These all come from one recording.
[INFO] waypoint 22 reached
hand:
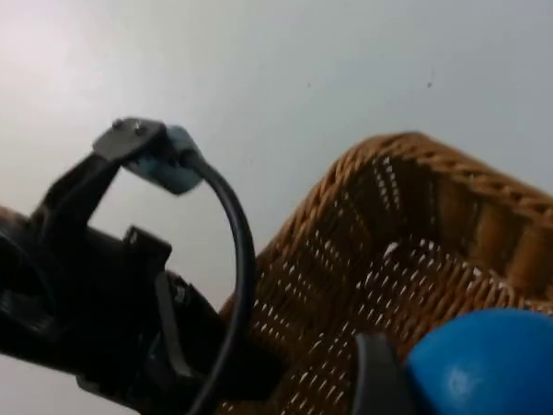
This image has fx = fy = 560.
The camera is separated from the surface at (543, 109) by 446 mm.
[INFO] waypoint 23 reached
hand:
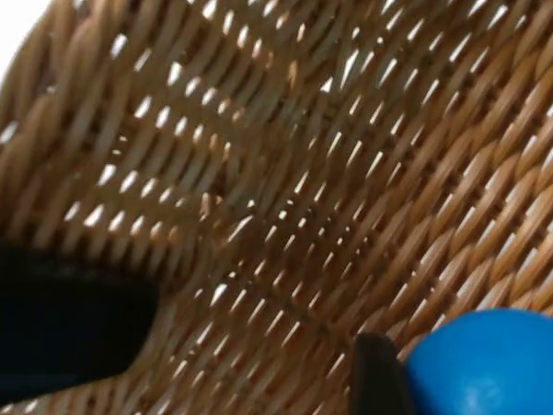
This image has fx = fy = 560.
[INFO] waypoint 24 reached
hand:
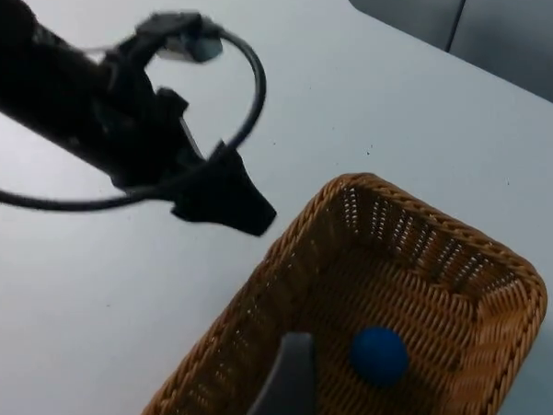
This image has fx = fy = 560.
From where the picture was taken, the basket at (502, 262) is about 451 mm away.
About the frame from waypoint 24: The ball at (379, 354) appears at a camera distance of 430 mm.
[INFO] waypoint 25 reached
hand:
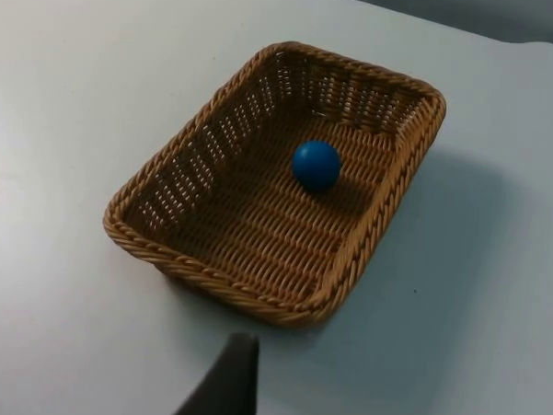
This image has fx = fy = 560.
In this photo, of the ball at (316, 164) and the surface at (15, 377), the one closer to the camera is the surface at (15, 377).
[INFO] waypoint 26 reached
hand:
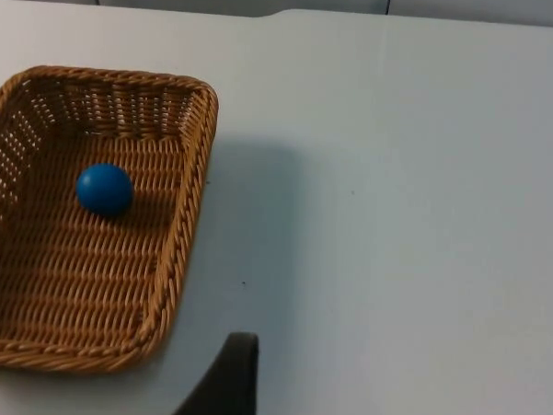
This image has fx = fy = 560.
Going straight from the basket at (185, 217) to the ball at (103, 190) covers 88 mm.
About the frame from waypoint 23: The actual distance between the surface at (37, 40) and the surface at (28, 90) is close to 9 mm.
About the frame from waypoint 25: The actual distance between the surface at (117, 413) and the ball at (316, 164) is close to 262 mm.
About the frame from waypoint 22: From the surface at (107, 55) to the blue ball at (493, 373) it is 511 mm.
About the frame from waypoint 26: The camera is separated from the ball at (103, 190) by 476 mm.
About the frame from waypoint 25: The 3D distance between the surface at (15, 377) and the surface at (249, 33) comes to 505 mm.
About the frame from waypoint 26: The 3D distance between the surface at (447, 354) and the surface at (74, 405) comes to 275 mm.
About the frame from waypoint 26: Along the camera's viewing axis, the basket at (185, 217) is 436 mm out.
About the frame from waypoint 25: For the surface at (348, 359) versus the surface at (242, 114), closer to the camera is the surface at (348, 359).
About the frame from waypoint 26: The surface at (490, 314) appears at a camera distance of 452 mm.
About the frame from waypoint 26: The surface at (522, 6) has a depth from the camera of 786 mm.
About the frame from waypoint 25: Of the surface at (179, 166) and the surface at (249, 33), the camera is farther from the surface at (249, 33).
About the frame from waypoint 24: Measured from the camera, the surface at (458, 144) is 599 mm away.
